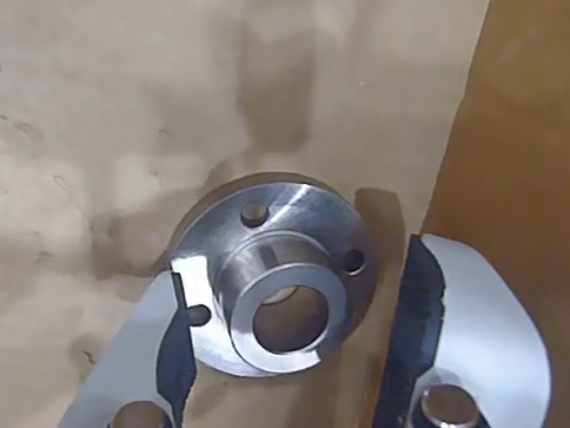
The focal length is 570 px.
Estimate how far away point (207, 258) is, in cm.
13.3
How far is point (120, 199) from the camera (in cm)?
13.1
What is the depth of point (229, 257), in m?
0.133
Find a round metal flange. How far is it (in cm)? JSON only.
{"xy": [277, 262], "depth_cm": 12.9}
